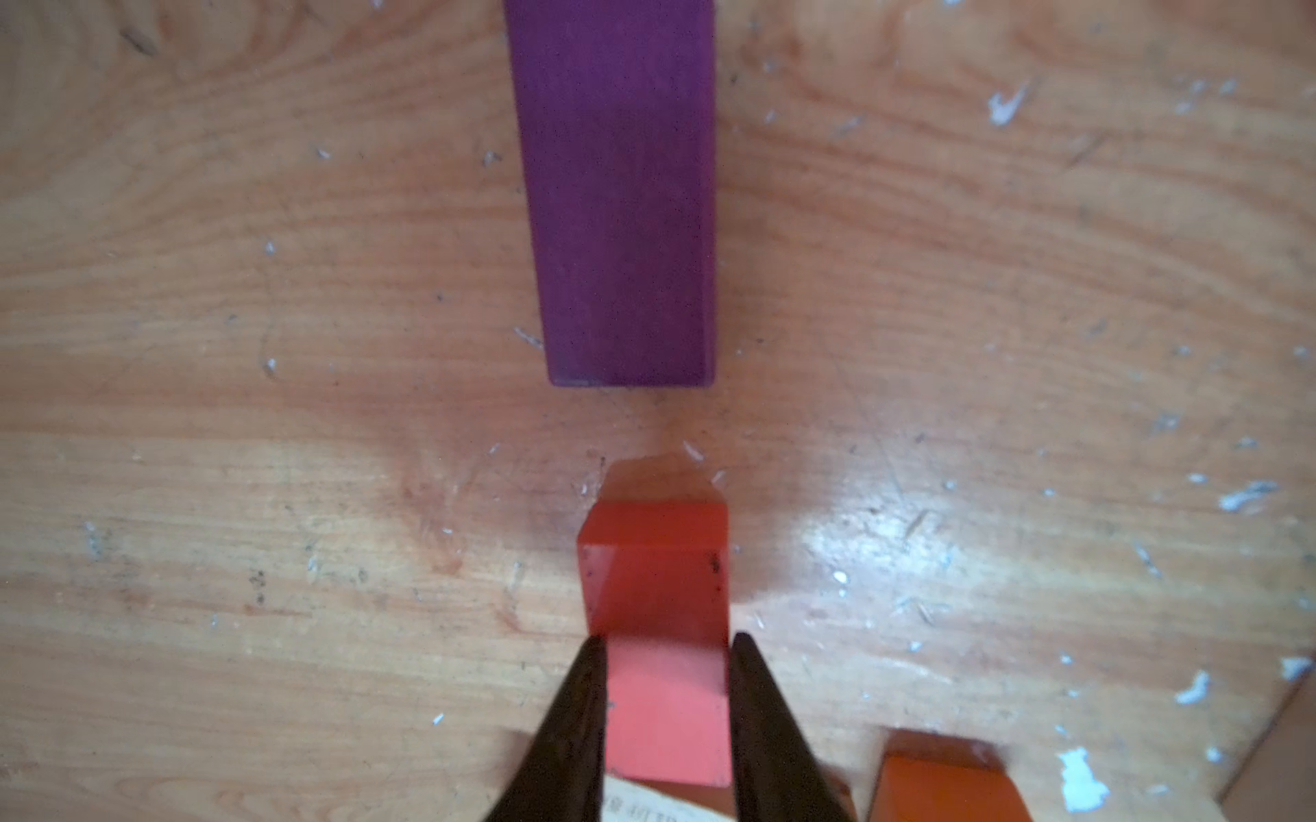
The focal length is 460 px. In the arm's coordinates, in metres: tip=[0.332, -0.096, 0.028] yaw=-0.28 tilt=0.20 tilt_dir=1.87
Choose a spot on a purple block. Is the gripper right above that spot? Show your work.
Purple block: pixel (610, 61)
Where the gripper would land: (666, 657)
Gap right in the image ≈ -0.009 m
Gap up in the image ≈ 0.099 m
Image right, in the arm's axes = (cos(yaw), sin(yaw)) = (cos(-0.28), sin(-0.28)) = (0.961, -0.276)
Image up, in the arm's axes = (-sin(yaw), cos(yaw)) = (0.276, 0.961)
Move = gap right × image right + gap up × image up = -0.009 × (0.961, -0.276) + 0.099 × (0.276, 0.961) = (0.019, 0.098) m
Target = tip + move = (0.332, -0.096) + (0.019, 0.098) = (0.351, 0.002) m
Length of the move = √(0.019² + 0.098²) = 0.100 m
Lined up (within 0.02 m)? 0.100 ≥ 0.02, so no
